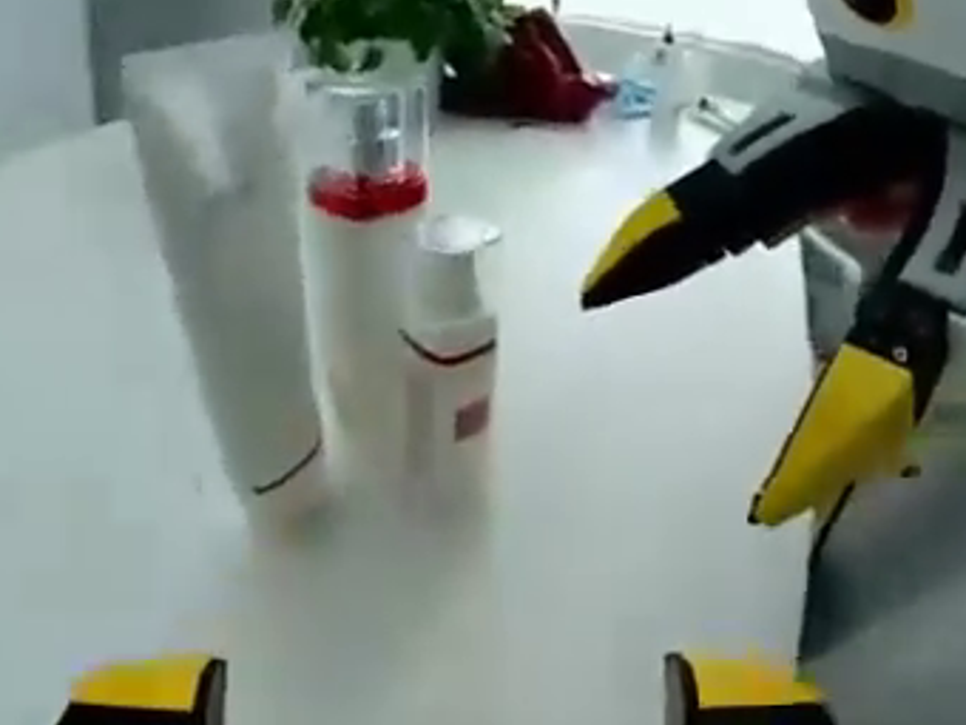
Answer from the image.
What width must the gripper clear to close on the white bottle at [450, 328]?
31 mm
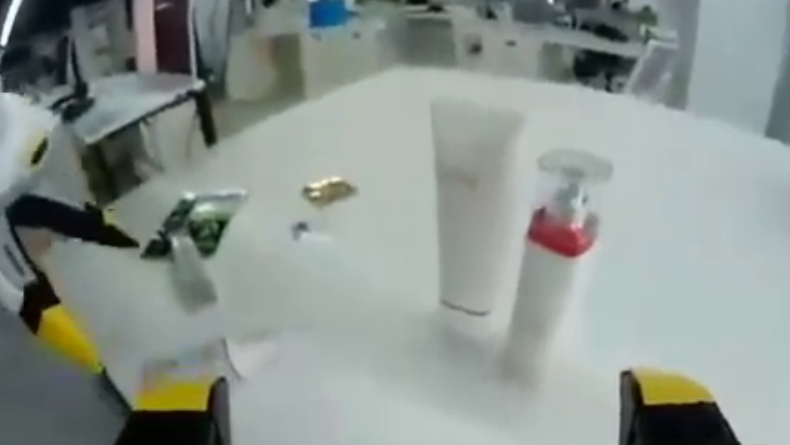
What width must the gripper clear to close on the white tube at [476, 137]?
51 mm
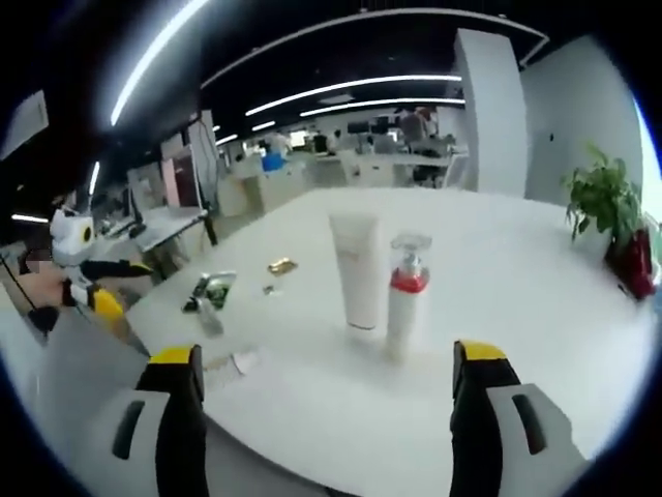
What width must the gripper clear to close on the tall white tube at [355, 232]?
49 mm
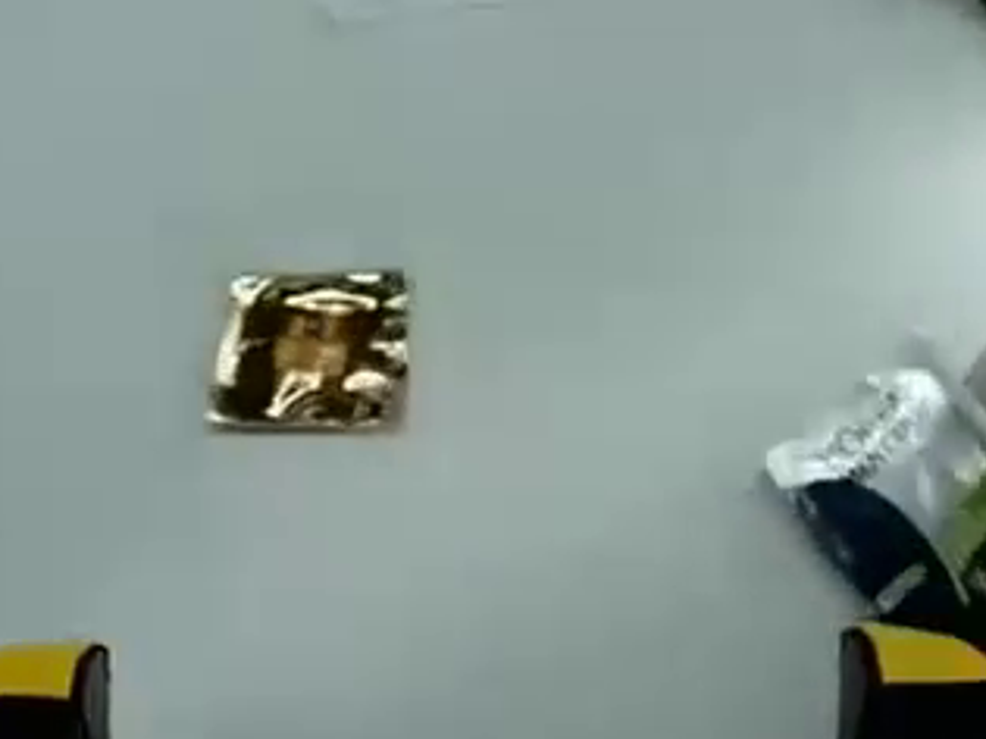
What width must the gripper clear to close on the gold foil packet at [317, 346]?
64 mm
